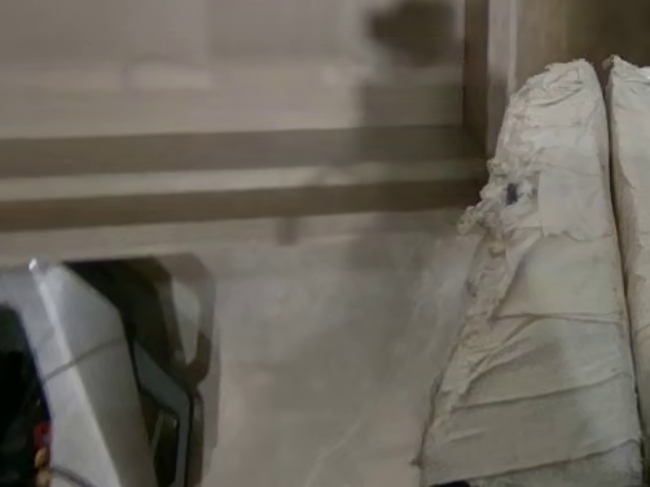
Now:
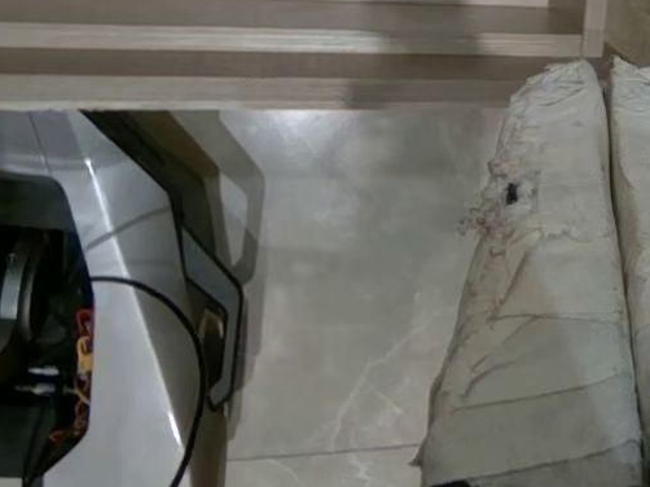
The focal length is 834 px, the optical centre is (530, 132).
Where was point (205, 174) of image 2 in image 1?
[156, 280]
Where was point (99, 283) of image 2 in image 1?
[56, 397]
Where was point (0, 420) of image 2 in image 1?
out of view
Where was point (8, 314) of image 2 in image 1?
out of view
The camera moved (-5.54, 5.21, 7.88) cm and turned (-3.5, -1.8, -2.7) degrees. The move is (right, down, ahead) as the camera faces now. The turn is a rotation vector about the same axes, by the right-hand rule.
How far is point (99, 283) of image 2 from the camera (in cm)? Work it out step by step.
Same point in image 1: (56, 397)
Lens distortion: too large to triangulate
Depth ≈ 77.8 cm
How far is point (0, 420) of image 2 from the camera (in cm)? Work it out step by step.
Same point in image 1: out of view, so can't triangulate
Depth ≈ 89.3 cm
